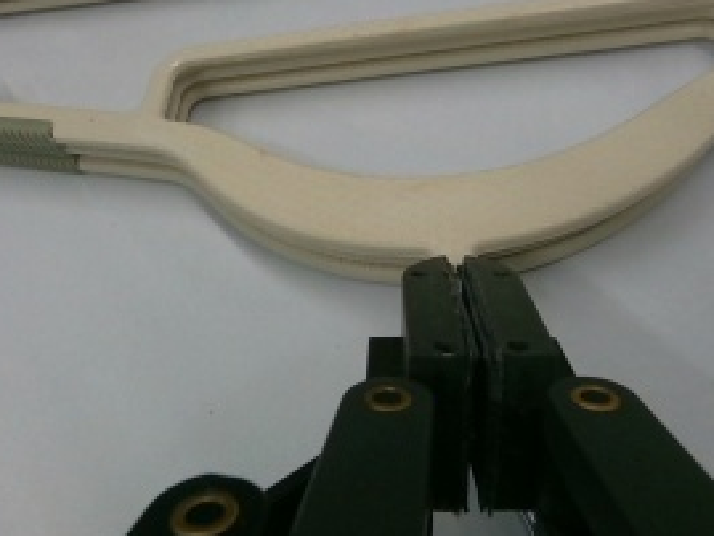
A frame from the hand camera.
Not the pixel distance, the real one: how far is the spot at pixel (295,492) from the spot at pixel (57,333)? Approx. 0.101 m.
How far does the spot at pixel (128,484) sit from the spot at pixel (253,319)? Approx. 0.041 m.
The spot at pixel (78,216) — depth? Approx. 0.159 m.
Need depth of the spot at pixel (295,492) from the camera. Approx. 0.065 m.
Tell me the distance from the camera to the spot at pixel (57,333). Approx. 0.142 m.
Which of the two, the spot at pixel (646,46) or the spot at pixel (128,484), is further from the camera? The spot at pixel (646,46).
